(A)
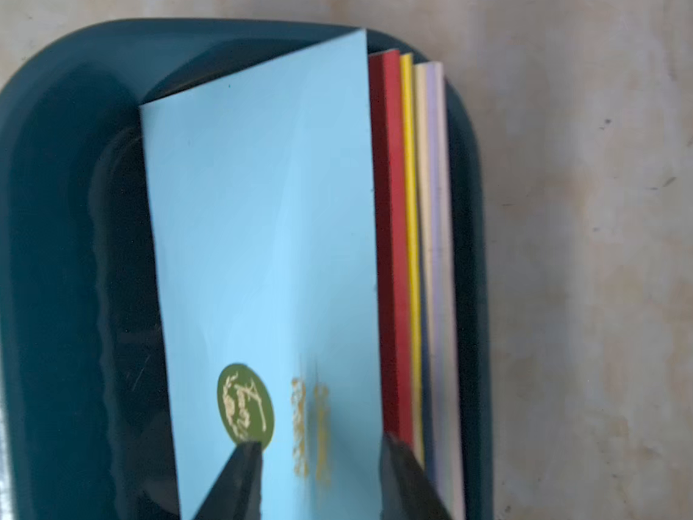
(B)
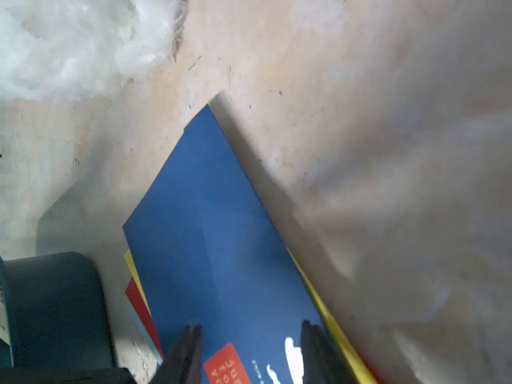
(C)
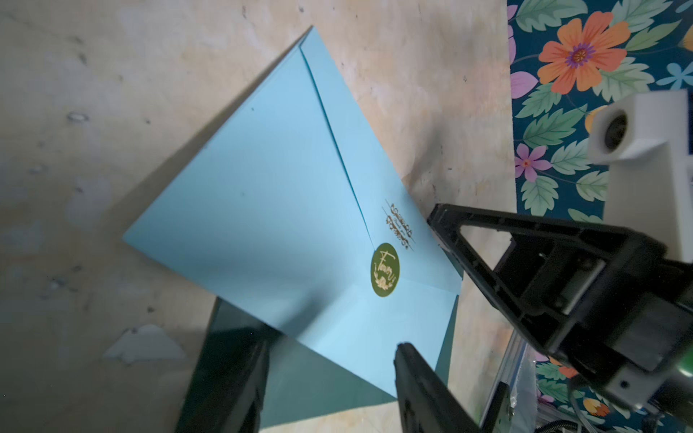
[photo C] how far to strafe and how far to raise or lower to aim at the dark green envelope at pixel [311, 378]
left: 1.1 cm, then down: 2.5 cm
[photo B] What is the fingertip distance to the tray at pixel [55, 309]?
19.8 cm
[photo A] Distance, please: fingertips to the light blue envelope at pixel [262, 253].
5.2 cm
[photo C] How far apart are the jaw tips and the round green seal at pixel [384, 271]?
6.3 cm
